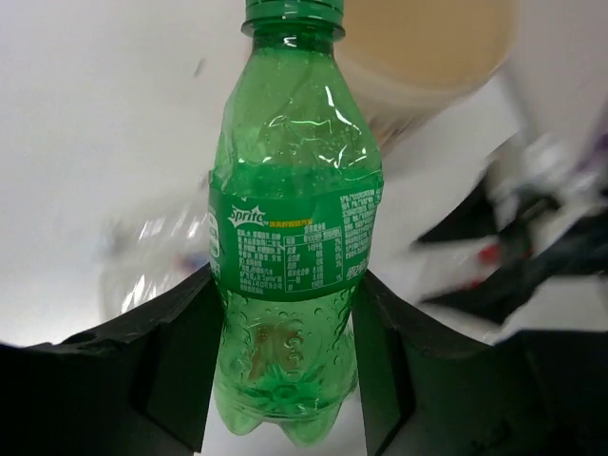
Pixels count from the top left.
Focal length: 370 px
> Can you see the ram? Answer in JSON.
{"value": false}
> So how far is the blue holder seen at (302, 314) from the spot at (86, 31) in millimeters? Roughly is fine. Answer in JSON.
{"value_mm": null}
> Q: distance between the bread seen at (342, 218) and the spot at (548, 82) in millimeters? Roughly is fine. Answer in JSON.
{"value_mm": null}
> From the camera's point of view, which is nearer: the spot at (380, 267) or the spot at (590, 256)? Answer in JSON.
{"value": "spot at (590, 256)"}
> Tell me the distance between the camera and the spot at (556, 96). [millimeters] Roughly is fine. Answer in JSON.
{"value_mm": 620}
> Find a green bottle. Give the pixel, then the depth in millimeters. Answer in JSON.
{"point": [290, 256], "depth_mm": 107}
